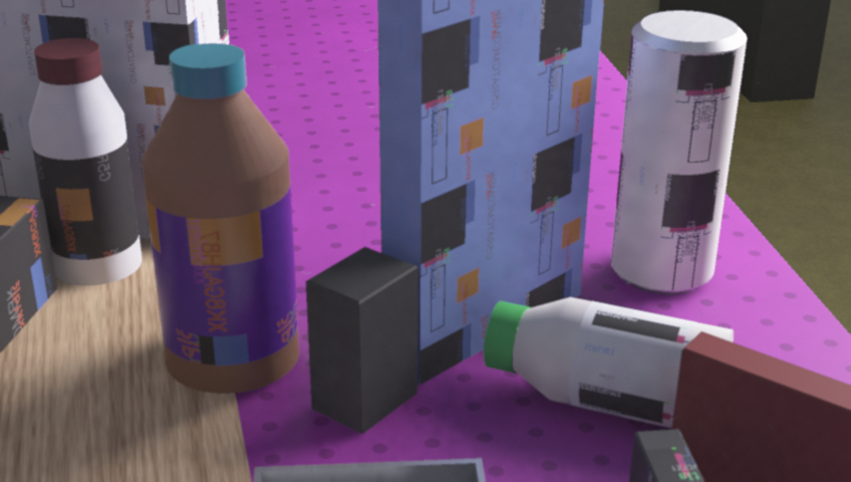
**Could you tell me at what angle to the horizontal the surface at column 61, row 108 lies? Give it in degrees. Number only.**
68

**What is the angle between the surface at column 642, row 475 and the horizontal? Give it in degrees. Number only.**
90

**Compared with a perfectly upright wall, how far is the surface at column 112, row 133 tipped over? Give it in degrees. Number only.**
1

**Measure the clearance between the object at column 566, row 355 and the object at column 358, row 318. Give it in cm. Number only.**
2.9

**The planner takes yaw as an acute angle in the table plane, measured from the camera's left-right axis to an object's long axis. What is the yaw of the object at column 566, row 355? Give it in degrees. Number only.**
21

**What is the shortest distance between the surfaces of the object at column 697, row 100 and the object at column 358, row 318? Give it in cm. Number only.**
14.1

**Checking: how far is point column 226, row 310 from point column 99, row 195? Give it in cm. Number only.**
12.2

